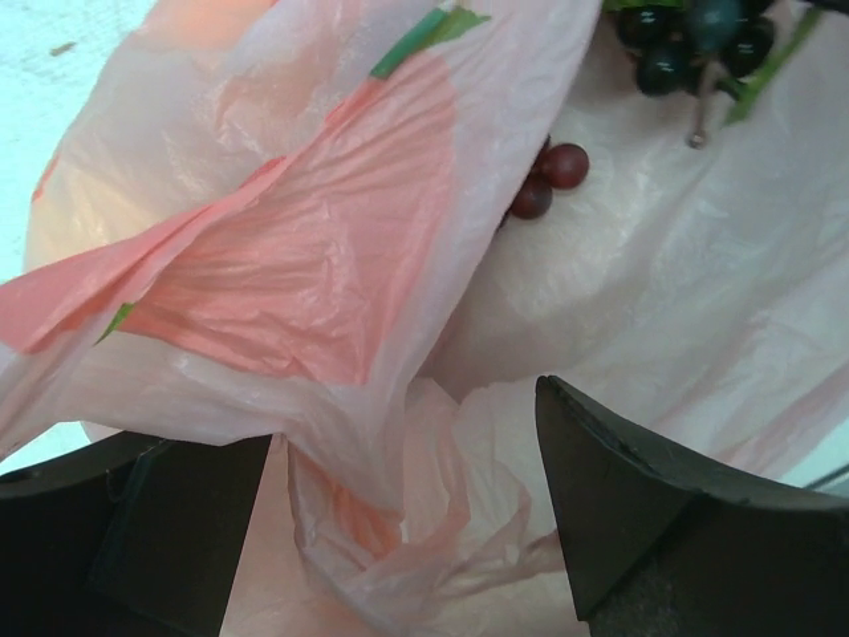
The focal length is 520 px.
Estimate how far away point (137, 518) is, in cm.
7.9
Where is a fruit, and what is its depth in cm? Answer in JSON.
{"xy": [564, 166], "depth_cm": 21.6}
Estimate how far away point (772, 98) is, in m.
0.23
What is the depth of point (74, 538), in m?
0.07
